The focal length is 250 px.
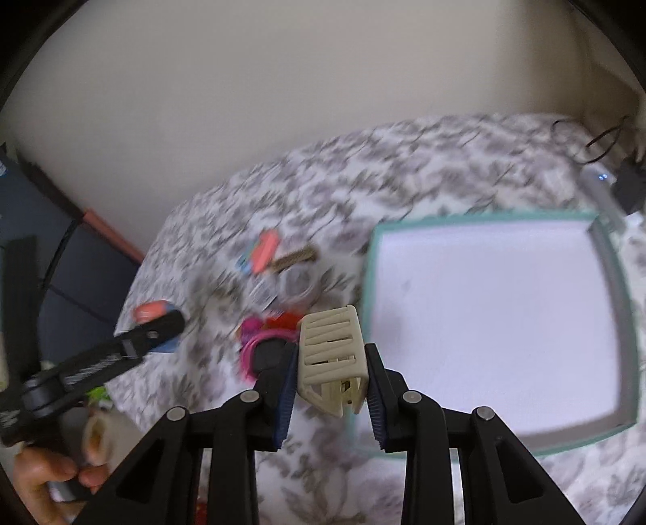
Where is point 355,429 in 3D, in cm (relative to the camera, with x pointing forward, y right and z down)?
(19.9, 2.5, 13.3)

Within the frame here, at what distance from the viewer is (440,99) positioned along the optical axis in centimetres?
35.5

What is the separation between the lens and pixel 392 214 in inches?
12.06

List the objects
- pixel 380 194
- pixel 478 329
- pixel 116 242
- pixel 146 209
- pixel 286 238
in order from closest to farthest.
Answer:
pixel 478 329 < pixel 380 194 < pixel 286 238 < pixel 146 209 < pixel 116 242

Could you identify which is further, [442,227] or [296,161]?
[296,161]

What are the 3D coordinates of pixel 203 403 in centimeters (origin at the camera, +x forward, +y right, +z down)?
(29.6, -17.9, 17.1)

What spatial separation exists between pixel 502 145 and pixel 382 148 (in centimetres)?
21.4

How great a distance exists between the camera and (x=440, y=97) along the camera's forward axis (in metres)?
0.35

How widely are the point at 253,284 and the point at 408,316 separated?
0.763 feet

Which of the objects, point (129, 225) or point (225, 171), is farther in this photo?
point (129, 225)

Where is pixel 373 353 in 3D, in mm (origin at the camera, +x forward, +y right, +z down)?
(106, 20, 30)

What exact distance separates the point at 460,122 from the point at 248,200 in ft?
1.53

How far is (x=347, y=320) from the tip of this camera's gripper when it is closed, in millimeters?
20

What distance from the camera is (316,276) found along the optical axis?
317 mm

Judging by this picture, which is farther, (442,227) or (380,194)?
(380,194)

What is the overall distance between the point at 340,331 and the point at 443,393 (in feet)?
0.45

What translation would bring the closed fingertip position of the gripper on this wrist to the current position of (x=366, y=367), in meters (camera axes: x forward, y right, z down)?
(-0.030, 0.015, -0.002)

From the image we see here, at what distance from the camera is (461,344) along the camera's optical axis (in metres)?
0.20

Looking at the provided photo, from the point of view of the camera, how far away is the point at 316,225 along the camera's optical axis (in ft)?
1.18

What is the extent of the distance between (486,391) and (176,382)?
0.44 m

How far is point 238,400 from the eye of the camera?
0.238ft

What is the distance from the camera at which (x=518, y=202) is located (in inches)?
9.08

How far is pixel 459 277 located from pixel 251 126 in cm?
57.7

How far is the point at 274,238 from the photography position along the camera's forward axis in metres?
0.37

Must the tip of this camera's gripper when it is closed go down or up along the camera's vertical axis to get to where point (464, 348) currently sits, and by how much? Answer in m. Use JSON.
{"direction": "down", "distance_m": 0.021}

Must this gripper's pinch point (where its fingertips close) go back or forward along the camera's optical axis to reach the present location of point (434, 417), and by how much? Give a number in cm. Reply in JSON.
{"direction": "back", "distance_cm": 6.6}

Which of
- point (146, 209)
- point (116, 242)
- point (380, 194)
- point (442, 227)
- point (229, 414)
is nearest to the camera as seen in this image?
point (229, 414)
